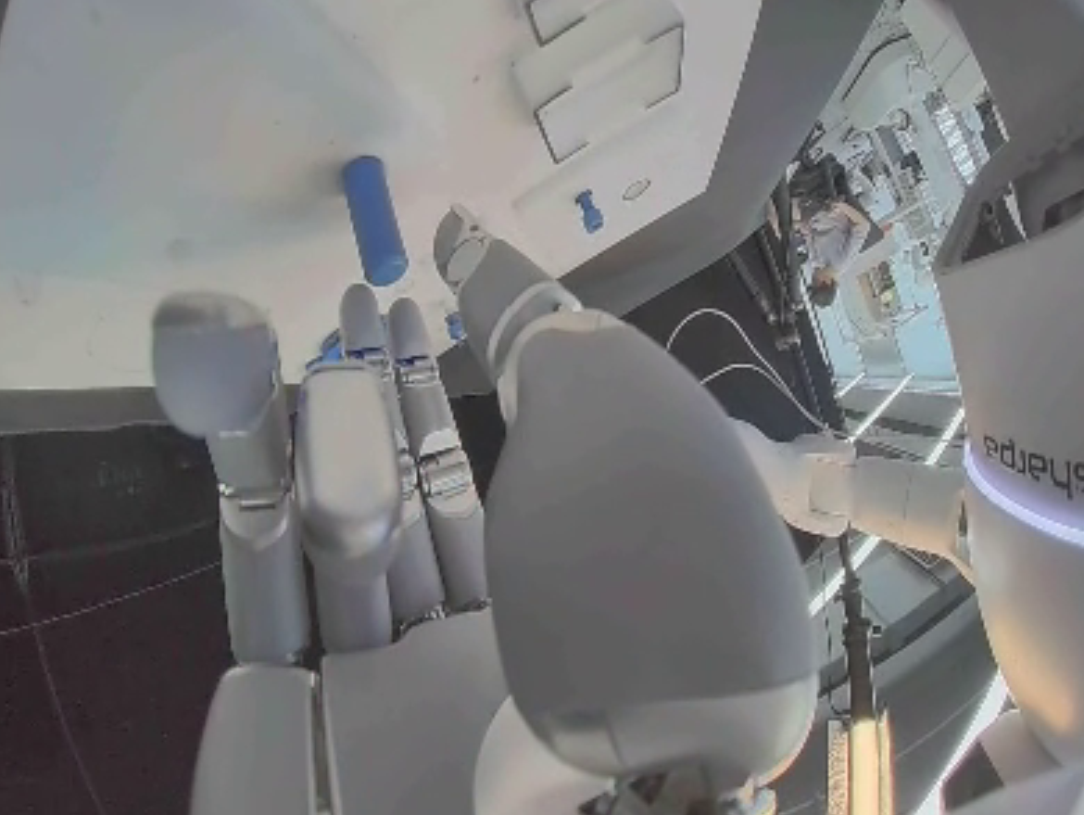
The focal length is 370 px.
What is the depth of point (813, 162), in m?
1.954
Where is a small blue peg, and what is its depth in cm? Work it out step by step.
Location: (373, 221)
Opposite edges: (358, 156), (390, 286)
Span in pixels = sqrt((390 - 358)**2 + (286 - 156)**2) = 134 px
Real span ~ 4.3 cm
Distance from the camera = focal length * real span / span in pixels = 370 * 4.3 / 134 = 11.9 cm
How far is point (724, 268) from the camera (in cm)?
71.1
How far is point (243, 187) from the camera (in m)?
0.110
